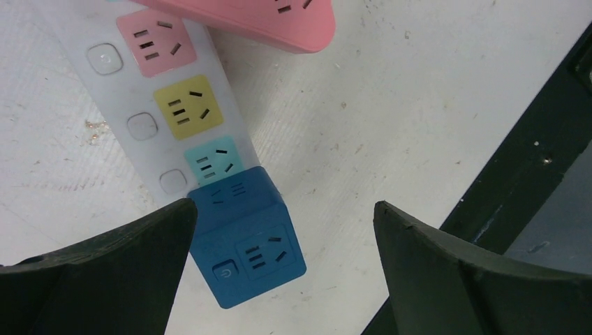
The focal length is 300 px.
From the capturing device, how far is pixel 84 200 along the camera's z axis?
222 millimetres

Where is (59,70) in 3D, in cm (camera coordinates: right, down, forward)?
(-14.8, -6.4, 18.9)

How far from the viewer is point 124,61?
17.2cm

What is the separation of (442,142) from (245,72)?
20.8cm

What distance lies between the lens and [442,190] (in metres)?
0.33

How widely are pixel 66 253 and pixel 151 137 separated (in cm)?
12.4

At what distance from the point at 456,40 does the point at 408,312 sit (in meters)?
0.25

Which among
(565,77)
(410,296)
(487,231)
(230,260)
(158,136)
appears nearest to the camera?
(410,296)

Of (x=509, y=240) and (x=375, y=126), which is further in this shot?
(x=509, y=240)

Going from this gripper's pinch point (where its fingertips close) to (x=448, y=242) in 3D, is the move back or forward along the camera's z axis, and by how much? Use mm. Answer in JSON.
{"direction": "back", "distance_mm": 57}

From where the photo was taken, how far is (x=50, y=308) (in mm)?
62

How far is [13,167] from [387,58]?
0.943 feet

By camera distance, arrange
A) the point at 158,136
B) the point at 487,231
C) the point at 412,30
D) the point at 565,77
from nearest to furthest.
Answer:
1. the point at 158,136
2. the point at 412,30
3. the point at 565,77
4. the point at 487,231

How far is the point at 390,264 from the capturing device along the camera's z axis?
0.408ft

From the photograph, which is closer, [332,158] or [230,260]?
[230,260]

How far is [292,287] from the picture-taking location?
31.8 cm

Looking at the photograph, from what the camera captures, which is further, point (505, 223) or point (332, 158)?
point (505, 223)

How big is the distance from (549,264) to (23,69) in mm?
657

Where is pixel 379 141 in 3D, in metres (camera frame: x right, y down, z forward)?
(0.079, -0.028, 0.282)

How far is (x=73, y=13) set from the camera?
15.7 cm

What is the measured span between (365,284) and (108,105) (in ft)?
1.02

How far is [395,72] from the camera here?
0.26 metres

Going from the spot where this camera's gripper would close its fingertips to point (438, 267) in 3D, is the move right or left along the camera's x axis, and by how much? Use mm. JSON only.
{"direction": "right", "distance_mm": 45}

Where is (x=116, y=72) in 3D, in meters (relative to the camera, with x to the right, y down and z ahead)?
(-0.103, -0.057, 0.173)

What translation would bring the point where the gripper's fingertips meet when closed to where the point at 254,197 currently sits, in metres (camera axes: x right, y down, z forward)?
(-0.019, -0.001, 0.033)

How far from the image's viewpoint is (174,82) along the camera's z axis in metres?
0.18

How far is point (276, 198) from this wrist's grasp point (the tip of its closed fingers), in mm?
28
